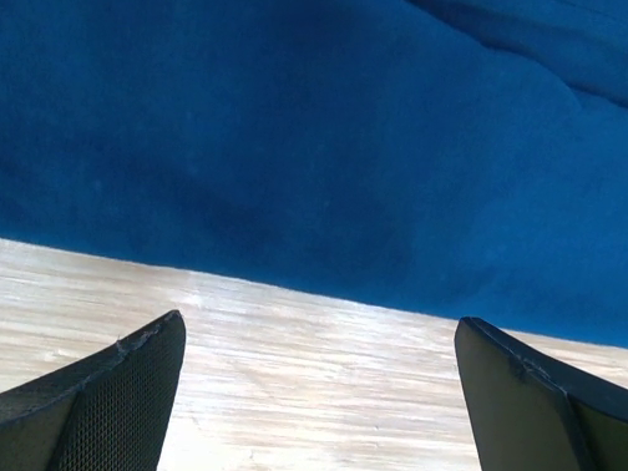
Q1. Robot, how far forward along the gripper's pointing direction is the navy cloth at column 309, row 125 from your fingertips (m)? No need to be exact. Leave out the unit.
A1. 0.05

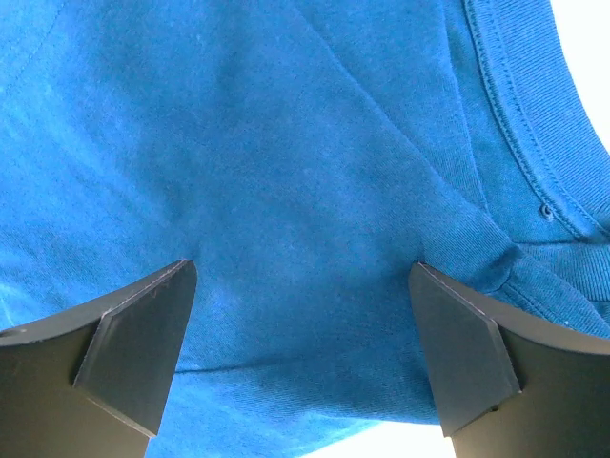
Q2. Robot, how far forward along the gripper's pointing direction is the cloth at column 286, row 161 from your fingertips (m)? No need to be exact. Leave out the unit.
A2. 0.03

